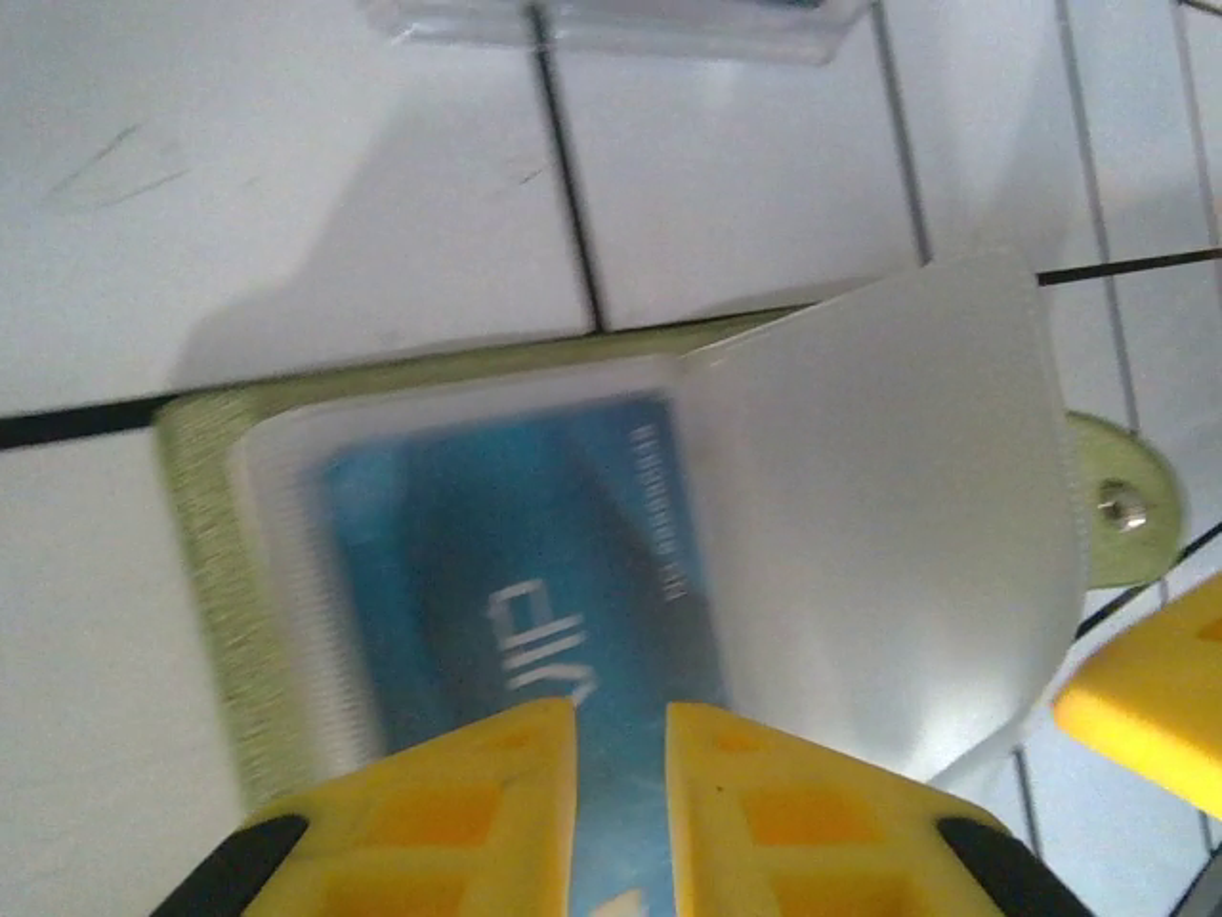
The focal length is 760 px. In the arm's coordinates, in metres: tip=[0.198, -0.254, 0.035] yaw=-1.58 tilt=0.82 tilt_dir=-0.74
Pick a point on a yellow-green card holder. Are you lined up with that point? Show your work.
Yellow-green card holder: at (201, 575)
Spot straight below the gripper: (516, 702)
Gap right in the picture ≈ -0.044 m
Gap up in the picture ≈ 0.020 m
Picture right, in the arm's axes = (cos(yaw), sin(yaw)) = (cos(-1.58), sin(-1.58)) = (-0.009, -1.000)
Picture up, in the arm's axes = (-sin(yaw), cos(yaw)) = (1.000, -0.009)
Move = gap right × picture right + gap up × picture up = -0.044 × (-0.009, -1.000) + 0.020 × (1.000, -0.009) = (0.020, 0.044) m
Goal = tip + move = (0.198, -0.254) + (0.020, 0.044) = (0.218, -0.210) m
Distance to move = √(0.020² + 0.044²) = 0.048 m
Lined up (within 0.02 m)? 0.048 ≥ 0.02, so no
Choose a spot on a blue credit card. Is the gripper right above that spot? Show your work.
Blue credit card: at (518, 595)
Spot straight below the gripper: (516, 702)
Gap right in the picture ≈ -0.006 m
Gap up in the picture ≈ 0.017 m
Picture right, in the arm's axes = (cos(yaw), sin(yaw)) = (cos(-1.58), sin(-1.58)) = (-0.009, -1.000)
Picture up, in the arm's axes = (-sin(yaw), cos(yaw)) = (1.000, -0.009)
Move = gap right × picture right + gap up × picture up = -0.006 × (-0.009, -1.000) + 0.017 × (1.000, -0.009) = (0.017, 0.006) m
Goal = tip + move = (0.198, -0.254) + (0.017, 0.006) = (0.215, -0.248) m
Distance to move = √(0.017² + 0.006²) = 0.018 m
Lined up (within 0.02 m)? 0.018 < 0.02, so yes
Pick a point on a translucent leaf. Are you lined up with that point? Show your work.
Translucent leaf: at (898, 537)
Spot straight below the gripper: (516, 702)
Gap right in the picture ≈ 0.074 m
Gap up in the picture ≈ 0.026 m
Picture right, in the arm's axes = (cos(yaw), sin(yaw)) = (cos(-1.58), sin(-1.58)) = (-0.009, -1.000)
Picture up, in the arm's axes = (-sin(yaw), cos(yaw)) = (1.000, -0.009)
Move = gap right × picture right + gap up × picture up = 0.074 × (-0.009, -1.000) + 0.026 × (1.000, -0.009) = (0.025, -0.074) m
Goal = tip + move = (0.198, -0.254) + (0.025, -0.074) = (0.223, -0.328) m
Distance to move = √(0.025² + (-0.074)²) = 0.078 m
Lined up (within 0.02 m)? 0.078 ≥ 0.02, so no
